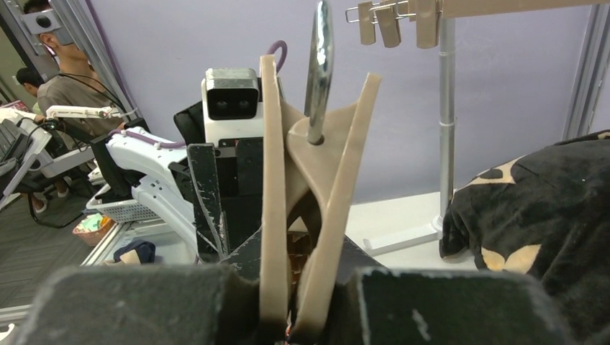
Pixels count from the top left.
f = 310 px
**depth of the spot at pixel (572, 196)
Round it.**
41 cm.

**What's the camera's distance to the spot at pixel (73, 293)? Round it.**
3 cm.

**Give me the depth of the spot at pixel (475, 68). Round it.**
67 cm.

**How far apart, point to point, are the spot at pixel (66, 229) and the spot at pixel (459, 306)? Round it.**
341 cm.

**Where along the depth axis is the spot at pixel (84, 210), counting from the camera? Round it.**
289 cm.

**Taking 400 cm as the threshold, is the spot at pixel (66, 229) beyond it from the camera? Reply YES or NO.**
NO.

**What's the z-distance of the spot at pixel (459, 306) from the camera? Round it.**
3 cm.

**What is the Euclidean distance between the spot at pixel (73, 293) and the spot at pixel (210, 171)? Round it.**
22 cm.

